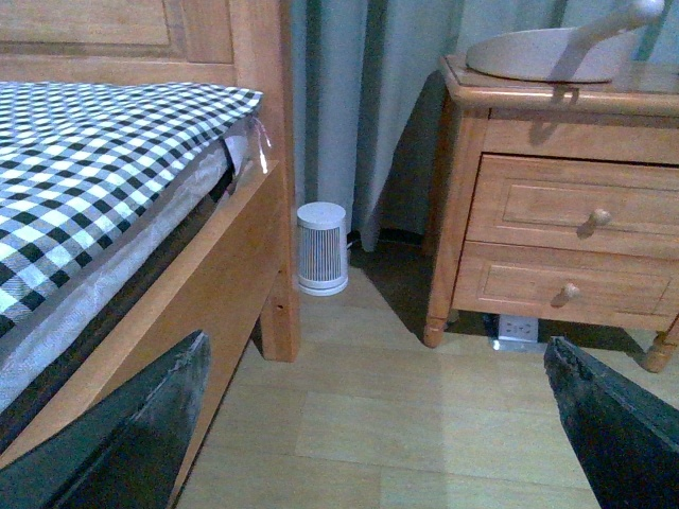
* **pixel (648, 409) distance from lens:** 7.2 cm
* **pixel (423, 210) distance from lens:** 110.3 cm
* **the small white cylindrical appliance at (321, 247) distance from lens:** 93.5 cm
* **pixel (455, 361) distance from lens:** 81.9 cm
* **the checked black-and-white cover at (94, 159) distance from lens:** 29.1 cm
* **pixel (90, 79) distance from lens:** 56.3 cm
